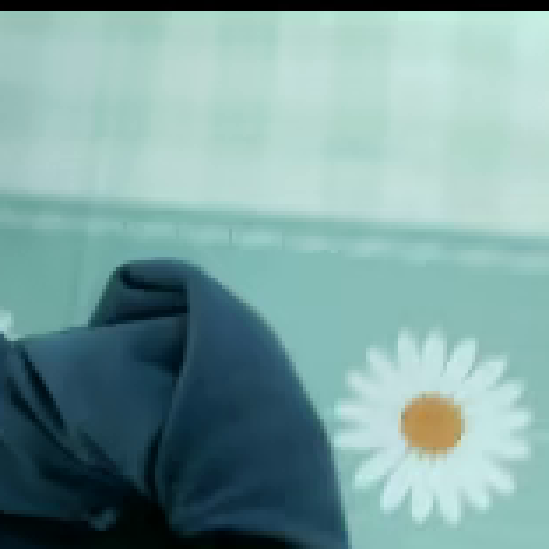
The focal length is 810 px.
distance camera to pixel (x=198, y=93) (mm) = 576
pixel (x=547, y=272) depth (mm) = 556
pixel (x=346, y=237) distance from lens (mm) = 555
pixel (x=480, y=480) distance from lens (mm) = 522
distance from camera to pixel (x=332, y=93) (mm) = 583
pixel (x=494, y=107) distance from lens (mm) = 579
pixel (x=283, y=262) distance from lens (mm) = 548
